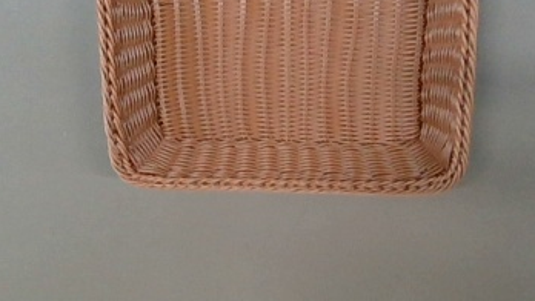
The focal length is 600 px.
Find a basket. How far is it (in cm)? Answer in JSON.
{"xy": [282, 59], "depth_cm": 61.1}
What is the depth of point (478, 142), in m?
0.62
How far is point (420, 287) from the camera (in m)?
0.66
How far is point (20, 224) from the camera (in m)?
0.67
